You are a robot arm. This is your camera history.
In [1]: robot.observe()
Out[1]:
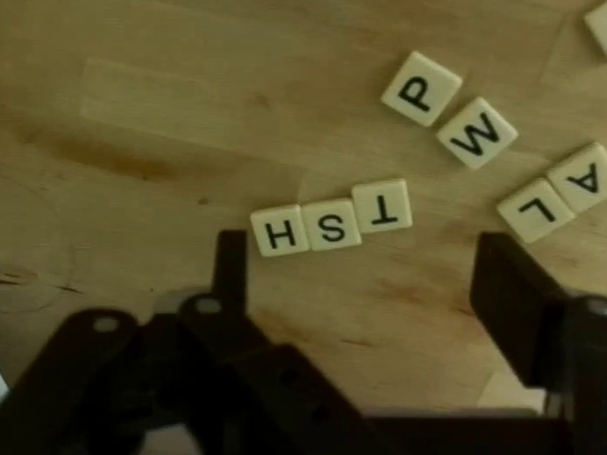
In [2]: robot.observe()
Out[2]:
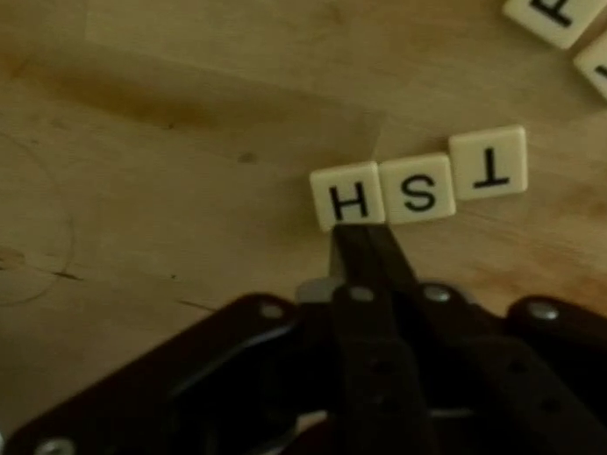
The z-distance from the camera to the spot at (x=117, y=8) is 15.8 cm.
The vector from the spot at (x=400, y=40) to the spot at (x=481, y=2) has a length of 2.0 cm.
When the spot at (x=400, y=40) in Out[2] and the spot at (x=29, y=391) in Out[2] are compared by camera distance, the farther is the spot at (x=29, y=391) in Out[2].
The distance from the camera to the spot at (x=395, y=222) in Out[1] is 23.3 cm.
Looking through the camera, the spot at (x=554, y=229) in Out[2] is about 18.9 cm away.
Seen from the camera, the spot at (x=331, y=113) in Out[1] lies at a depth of 21.7 cm.
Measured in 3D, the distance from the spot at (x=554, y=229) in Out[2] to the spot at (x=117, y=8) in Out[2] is 13.4 cm.
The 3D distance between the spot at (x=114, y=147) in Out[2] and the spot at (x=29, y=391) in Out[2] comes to 10.8 cm.
